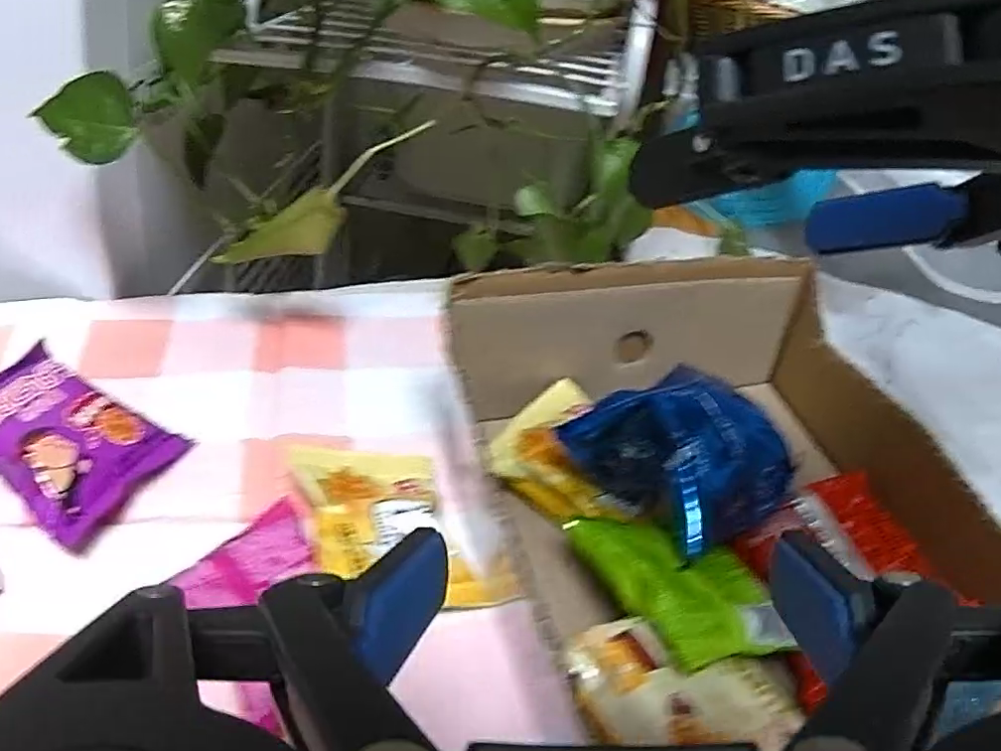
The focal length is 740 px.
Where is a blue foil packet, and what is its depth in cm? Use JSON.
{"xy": [688, 451], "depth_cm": 27.5}
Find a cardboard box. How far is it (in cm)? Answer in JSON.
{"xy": [732, 316], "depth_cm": 38.0}
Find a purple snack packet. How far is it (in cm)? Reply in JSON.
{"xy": [71, 451], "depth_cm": 25.5}
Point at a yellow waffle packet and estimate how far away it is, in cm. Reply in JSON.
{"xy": [528, 460], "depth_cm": 30.2}
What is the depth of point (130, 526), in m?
0.266
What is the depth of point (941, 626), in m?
0.086
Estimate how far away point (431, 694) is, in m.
0.247
